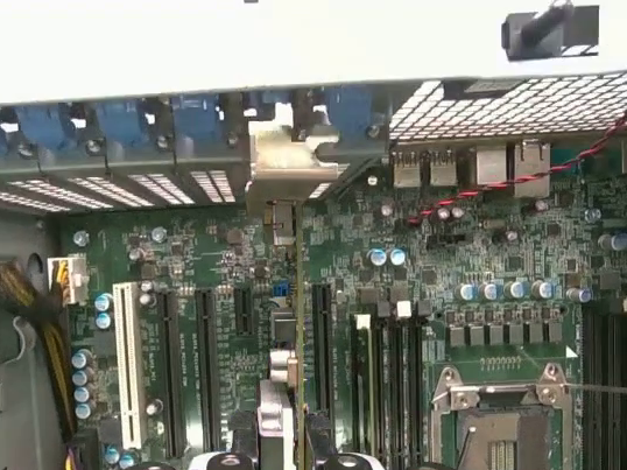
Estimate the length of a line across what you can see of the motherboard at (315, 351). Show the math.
Actual span ≈ 27.5 cm
Opposite edges: (73, 365), (592, 336)
Apparent span = √((592 - 73)² + (365 - 336)²) = 520 px
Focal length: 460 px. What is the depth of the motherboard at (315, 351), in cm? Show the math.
Distance from the camera = focal length × actual span / apparent span = 460 × 27.5 / 520 = 24.3 cm
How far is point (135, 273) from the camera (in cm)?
24.6
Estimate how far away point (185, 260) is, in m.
0.246
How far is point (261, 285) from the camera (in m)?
0.246
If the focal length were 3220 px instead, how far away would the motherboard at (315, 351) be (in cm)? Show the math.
Distance from the camera = focal length × actual span / apparent span = 3220 × 27.5 / 520 = 170.3 cm
